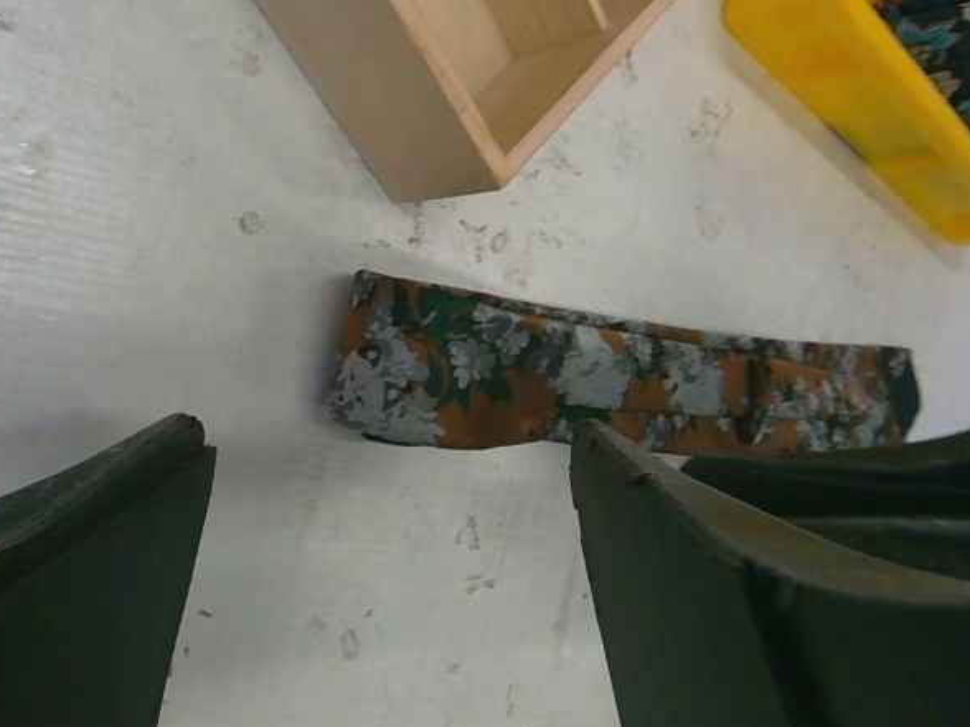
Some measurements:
Operator: Would you say the brown-rust speckled fabric necktie at x=474, y=370 is less than 0.19 metres from the gripper's fingertips? (yes/no)
Robot: yes
Operator: Along the approach direction, how far must the gripper still advance to reach the wooden box at x=469, y=45? Give it in m.
Robot: 0.161 metres
Operator: Which way should I jog the tool to line it up with the wooden box at x=469, y=45, left or right?
Robot: right
